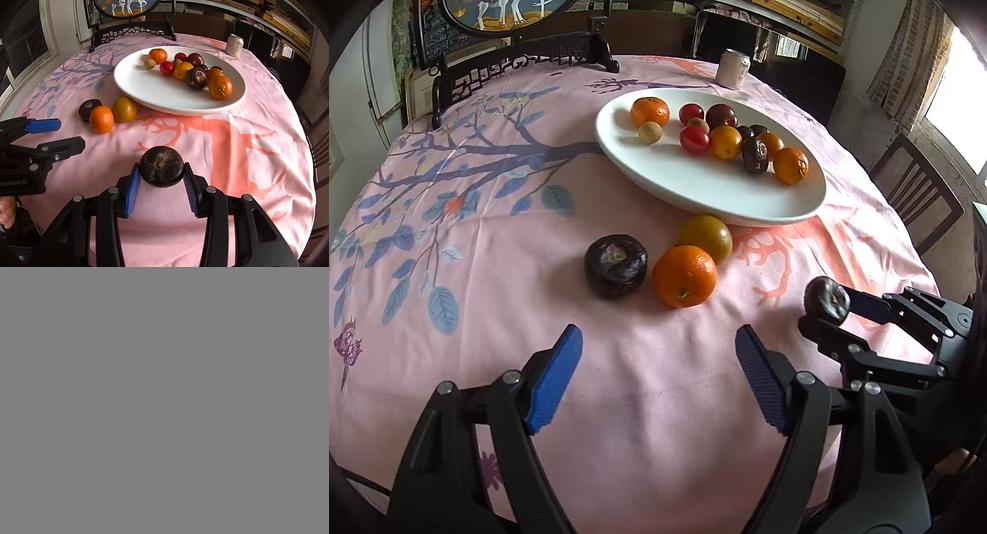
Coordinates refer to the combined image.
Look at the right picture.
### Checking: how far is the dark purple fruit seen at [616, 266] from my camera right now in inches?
Depth: 5.9 inches.

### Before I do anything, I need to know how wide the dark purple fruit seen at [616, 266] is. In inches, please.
Something like 1.5 inches.

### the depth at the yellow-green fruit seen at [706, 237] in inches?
Somewhere near 6.3 inches.

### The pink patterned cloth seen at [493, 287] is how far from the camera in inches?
Maybe 5.8 inches.

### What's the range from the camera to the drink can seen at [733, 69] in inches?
Around 15.8 inches.

